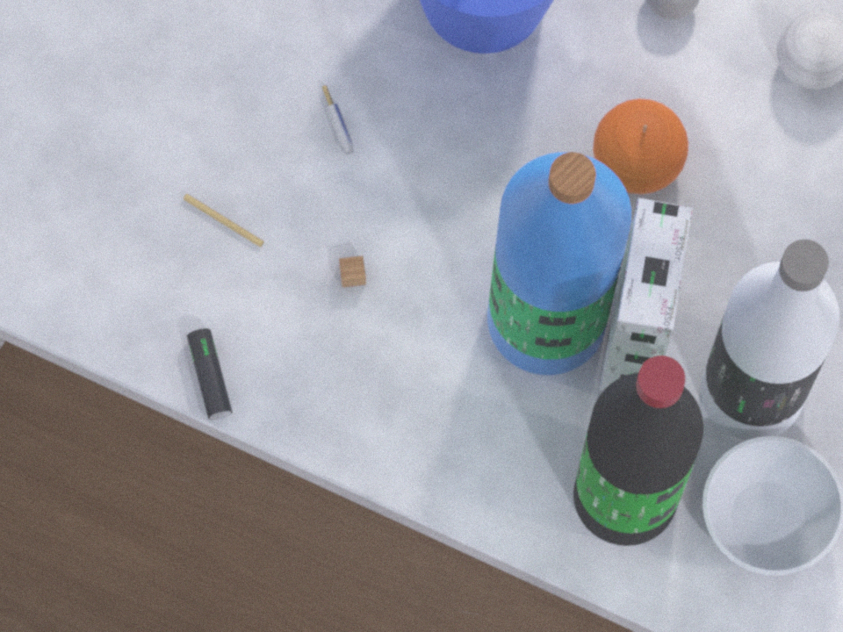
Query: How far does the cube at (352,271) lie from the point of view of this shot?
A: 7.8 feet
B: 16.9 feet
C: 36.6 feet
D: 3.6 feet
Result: A
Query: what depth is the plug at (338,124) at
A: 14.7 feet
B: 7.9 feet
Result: B
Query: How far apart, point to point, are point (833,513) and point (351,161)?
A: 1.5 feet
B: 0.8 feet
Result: A
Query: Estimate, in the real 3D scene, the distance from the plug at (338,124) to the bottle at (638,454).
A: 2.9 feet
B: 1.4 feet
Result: B
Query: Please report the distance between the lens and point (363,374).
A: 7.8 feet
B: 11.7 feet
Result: A
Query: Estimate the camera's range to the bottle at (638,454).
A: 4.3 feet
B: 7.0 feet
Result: B
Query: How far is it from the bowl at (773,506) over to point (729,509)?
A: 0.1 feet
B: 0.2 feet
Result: A
